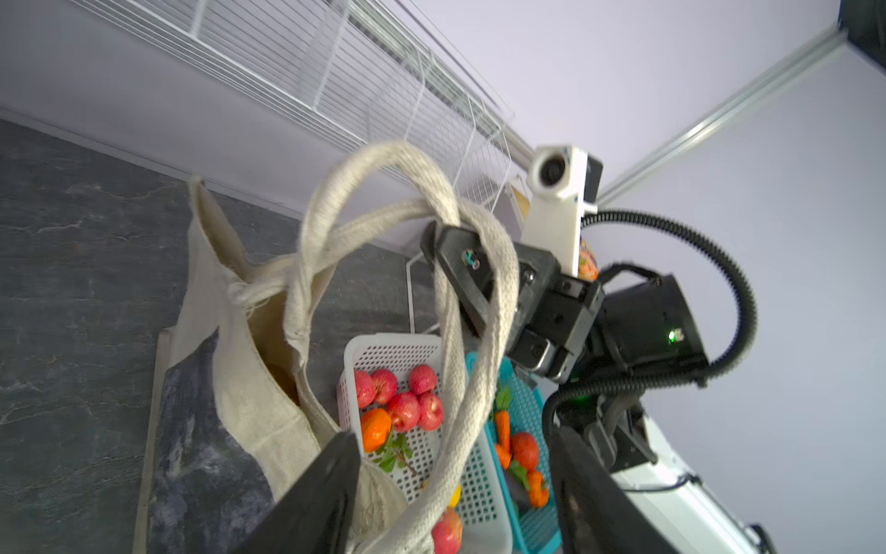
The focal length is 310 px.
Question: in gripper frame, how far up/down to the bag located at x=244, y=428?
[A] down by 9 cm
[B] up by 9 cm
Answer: A

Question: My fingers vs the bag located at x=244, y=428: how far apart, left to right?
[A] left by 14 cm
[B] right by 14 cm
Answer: A

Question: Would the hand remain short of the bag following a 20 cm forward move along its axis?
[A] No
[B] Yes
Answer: A

